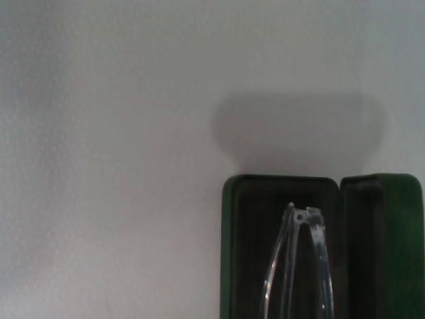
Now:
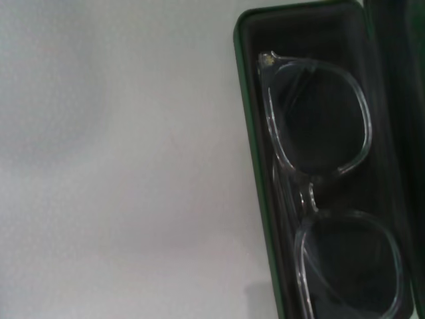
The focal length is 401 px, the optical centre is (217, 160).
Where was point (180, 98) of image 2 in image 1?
[126, 260]
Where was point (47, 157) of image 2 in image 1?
out of view
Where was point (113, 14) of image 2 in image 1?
[85, 162]
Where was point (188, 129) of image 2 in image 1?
[125, 293]
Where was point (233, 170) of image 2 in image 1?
out of view
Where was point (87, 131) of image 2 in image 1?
[20, 275]
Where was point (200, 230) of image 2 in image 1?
out of view
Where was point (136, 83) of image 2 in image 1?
[86, 235]
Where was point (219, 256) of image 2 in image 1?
out of view
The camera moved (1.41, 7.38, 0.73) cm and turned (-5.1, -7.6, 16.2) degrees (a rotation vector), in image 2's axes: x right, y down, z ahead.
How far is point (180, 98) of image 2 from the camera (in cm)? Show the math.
In image 1: (126, 260)
Lens distortion: small
With the camera's turn undone = (126, 260) rotated by (5.1, 7.6, -16.2) degrees = (206, 235)
Disparity in y = 235 - 98 = 137 px
Pixels from centre = 235 - 160 = 75 px
Depth = (focal length · move down - pixels from centre · move ahead) / disparity = (401 · 7.38 - 75 · 0.73) / 137 = (2959.38 - 54.75) / 137 = 2904.63 / 137 = 21.2 cm
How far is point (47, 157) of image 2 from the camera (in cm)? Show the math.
In image 1: out of view, so can't triangulate
Depth by eye ≈ 20.3 cm
